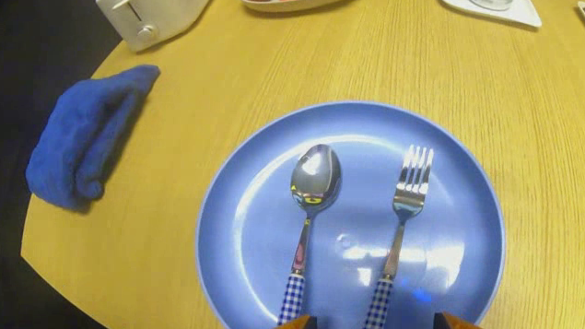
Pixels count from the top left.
Euclidean distance point 571,301 to the spoon located at 313,182	22.1 cm
farther item, the white coaster located at 522,13 vs the fork located at 409,182	the white coaster
estimated 3D distance, the white coaster located at 522,13 to the fork located at 409,182	33.6 cm
